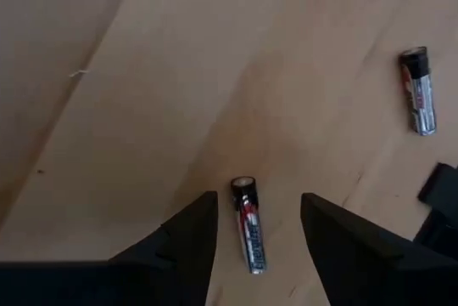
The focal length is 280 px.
1. What does the battery located at (x=413, y=58) measure lengthwise in cm? Answer in JSON.
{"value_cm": 4.3}
2. what depth is the battery located at (x=413, y=58) at
Use cm. Answer in JSON.
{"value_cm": 12.4}
